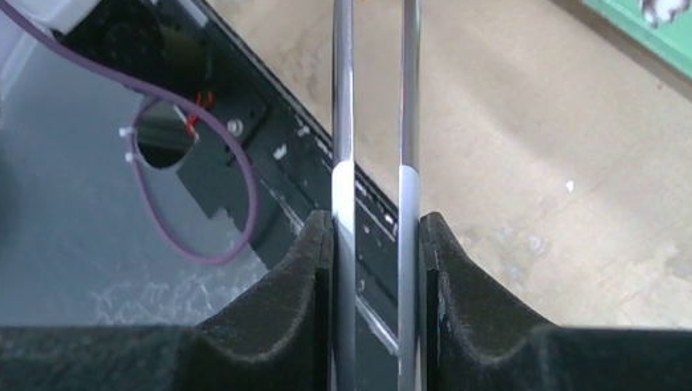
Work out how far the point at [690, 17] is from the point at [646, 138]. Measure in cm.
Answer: 7.7 cm
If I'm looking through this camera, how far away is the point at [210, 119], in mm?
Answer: 512 mm
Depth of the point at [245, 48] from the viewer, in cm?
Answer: 53.9 cm
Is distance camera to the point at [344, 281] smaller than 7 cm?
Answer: No
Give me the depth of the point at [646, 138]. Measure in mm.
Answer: 340 mm
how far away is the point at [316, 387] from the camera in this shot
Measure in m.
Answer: 0.079 m
